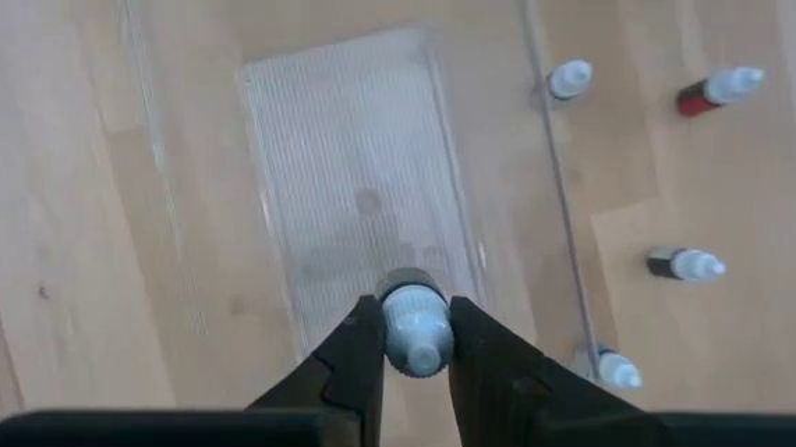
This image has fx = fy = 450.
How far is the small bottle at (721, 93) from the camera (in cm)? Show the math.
True size ≈ 1.9 cm
Edges: (714, 72), (725, 105)
Size in the image = √((725 − 714)² + (105 − 72)²) = 35 px
Distance = focal length × true size / size in the image = 450 × 1.9 / 35 = 24.4 cm
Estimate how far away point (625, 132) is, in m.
0.280
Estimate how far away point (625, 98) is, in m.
0.279
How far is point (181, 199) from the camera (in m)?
0.278
